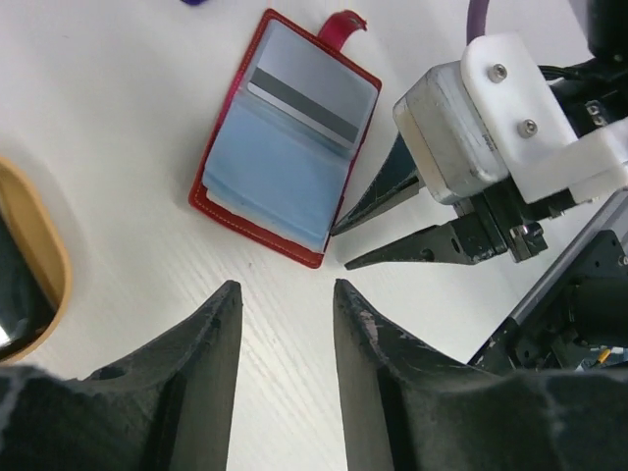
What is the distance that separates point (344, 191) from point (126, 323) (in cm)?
17.0

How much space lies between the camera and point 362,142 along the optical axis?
323 mm

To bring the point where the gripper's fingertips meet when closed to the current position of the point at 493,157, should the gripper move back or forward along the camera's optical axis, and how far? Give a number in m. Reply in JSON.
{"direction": "back", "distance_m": 0.020}

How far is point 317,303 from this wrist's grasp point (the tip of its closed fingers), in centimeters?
14.8

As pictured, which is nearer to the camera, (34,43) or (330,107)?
(34,43)

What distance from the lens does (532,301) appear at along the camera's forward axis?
15.48 inches

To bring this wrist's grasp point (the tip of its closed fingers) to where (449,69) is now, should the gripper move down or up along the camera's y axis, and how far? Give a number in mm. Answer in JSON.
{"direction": "up", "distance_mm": 70}

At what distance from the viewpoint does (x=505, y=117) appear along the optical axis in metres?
0.129

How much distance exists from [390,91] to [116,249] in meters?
0.240

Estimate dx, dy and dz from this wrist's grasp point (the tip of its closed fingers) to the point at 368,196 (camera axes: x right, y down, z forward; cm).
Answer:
(4.2, -4.2, 10.8)

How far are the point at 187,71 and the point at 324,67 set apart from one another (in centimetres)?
10.0

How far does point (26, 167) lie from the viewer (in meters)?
0.220

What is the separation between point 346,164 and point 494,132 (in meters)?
0.179

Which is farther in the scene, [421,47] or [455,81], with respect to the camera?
[421,47]

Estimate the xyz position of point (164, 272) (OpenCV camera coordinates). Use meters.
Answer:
(-0.089, 0.022, 0.247)

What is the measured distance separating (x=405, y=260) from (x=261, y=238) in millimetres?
92

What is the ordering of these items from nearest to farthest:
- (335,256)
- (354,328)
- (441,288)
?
(354,328) < (335,256) < (441,288)

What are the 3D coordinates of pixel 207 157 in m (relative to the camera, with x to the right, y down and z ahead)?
(-0.066, -0.048, 0.259)

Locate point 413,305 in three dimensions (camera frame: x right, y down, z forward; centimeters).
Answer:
(7.7, 5.4, 33.2)

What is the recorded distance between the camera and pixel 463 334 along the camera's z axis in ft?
1.162

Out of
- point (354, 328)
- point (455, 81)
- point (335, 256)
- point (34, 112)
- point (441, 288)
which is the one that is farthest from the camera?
point (441, 288)

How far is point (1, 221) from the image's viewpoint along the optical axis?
0.190 metres

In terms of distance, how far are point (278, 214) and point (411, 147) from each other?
139 millimetres

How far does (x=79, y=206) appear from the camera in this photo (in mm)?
230

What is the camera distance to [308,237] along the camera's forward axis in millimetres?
286

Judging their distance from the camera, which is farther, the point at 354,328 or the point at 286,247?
the point at 286,247

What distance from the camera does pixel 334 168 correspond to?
298 mm
